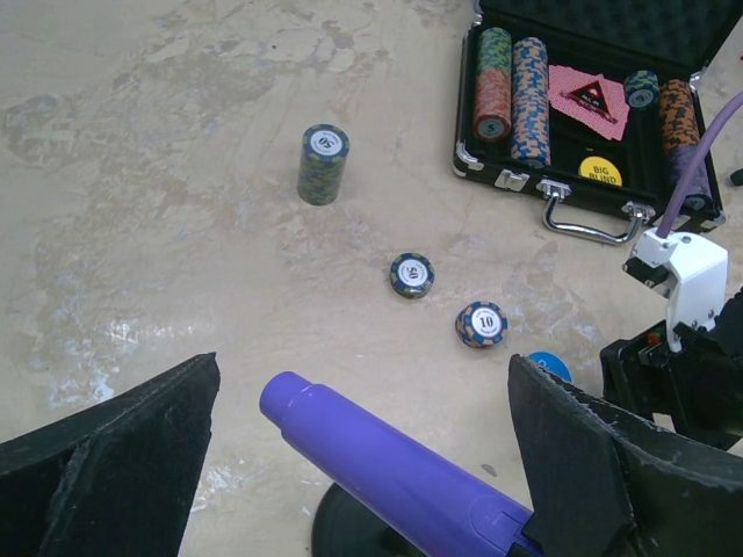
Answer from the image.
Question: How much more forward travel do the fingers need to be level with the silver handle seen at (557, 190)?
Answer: 31.6 cm

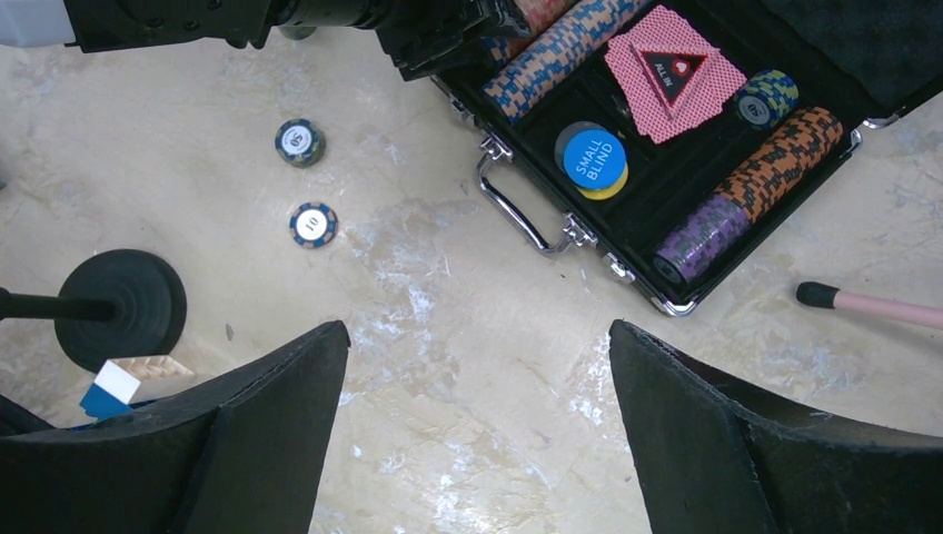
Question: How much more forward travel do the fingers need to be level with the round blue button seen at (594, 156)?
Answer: 25.4 cm

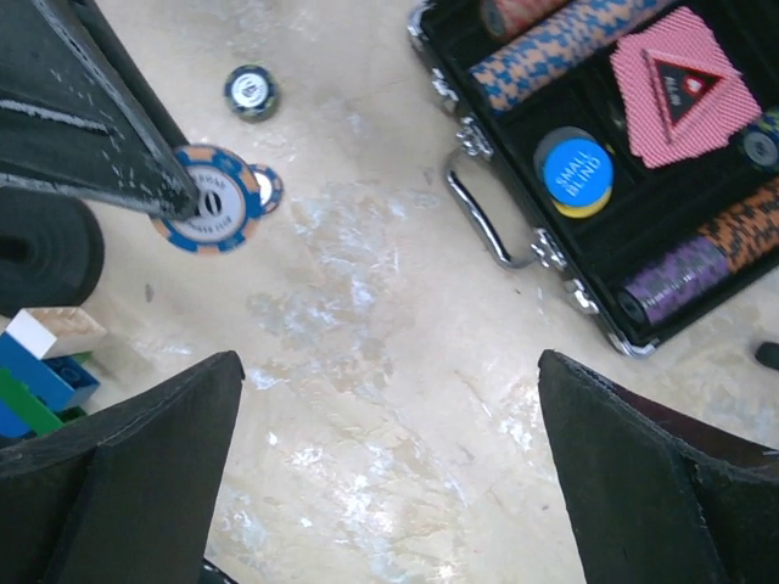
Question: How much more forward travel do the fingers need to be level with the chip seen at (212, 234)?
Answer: 6.6 cm

